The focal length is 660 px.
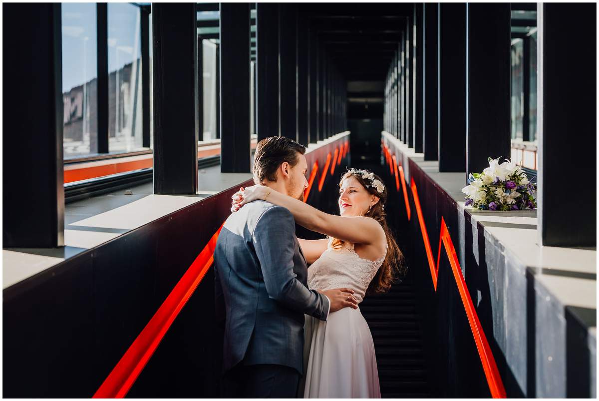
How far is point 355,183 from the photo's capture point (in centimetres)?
351

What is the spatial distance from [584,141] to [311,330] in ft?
4.55

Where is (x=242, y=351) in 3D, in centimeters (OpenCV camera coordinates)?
(-22, 58, 252)

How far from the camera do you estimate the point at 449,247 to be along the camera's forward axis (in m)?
4.49

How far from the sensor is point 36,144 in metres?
2.42

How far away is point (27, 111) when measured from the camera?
94.6 inches

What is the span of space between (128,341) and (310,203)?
31.0 ft

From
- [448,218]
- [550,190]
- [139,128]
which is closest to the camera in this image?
[550,190]

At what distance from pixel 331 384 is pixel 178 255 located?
1.20 m

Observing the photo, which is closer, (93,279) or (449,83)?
(93,279)

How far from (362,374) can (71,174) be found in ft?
19.3

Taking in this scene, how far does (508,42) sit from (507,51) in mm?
80

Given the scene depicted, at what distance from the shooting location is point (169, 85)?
4867mm

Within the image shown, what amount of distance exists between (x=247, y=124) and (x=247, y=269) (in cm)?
562

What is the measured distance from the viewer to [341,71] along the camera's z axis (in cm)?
4153

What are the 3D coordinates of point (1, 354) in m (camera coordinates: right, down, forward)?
(-0.78, 0.40, 1.71)

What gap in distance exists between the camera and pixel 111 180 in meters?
5.70

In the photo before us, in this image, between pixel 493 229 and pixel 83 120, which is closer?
pixel 493 229

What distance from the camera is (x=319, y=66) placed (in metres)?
24.5

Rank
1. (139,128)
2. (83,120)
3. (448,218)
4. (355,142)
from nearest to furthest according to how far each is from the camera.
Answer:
(448,218), (83,120), (139,128), (355,142)

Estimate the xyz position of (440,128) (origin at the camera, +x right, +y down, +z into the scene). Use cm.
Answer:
(172, -88, 799)

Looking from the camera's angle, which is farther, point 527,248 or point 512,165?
point 512,165

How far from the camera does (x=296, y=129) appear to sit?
13852mm
